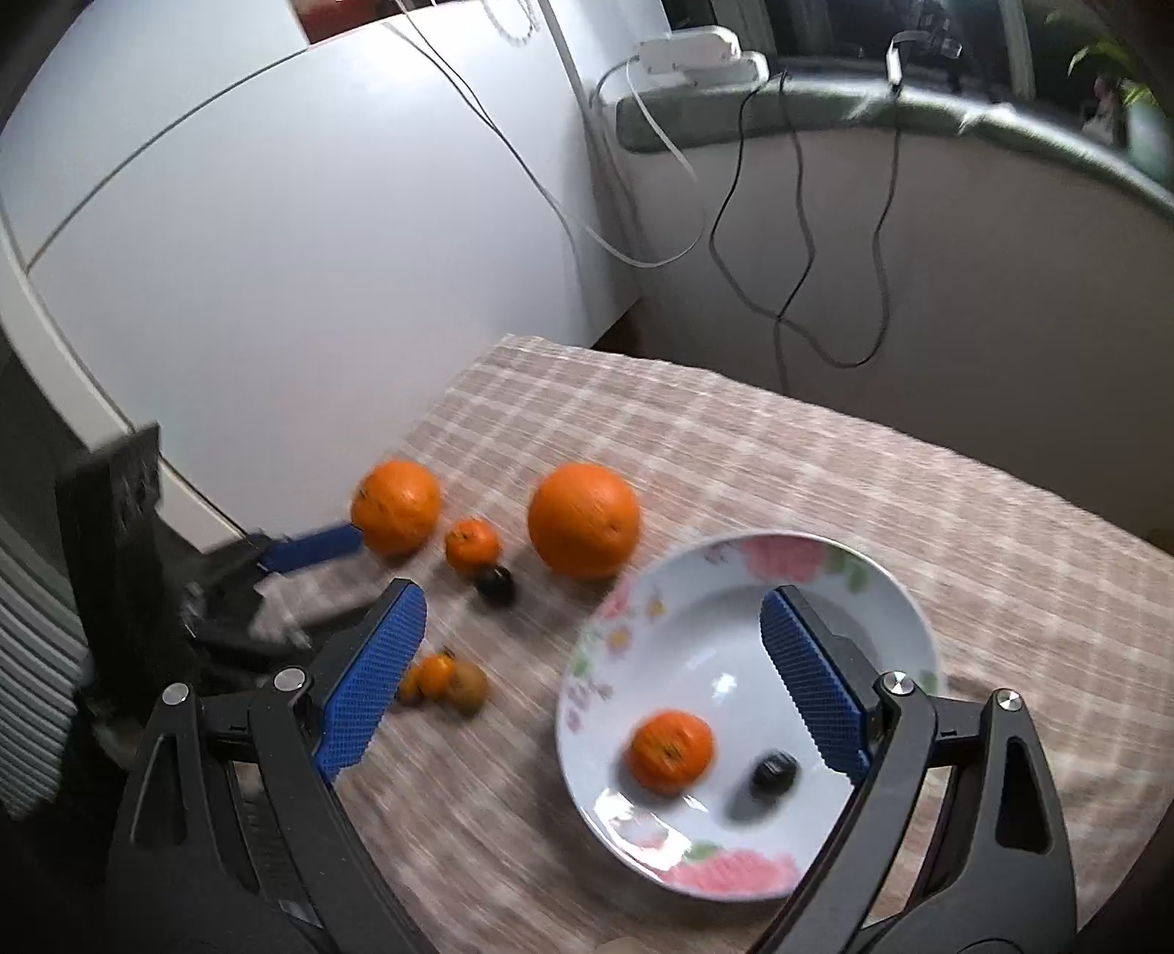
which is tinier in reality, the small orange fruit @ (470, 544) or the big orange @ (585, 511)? The small orange fruit
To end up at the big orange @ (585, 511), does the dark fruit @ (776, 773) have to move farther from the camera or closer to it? Farther
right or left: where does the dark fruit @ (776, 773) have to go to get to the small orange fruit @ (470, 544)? Left
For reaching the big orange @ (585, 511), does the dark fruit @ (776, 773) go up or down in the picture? Up
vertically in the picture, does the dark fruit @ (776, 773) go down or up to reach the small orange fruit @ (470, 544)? Up
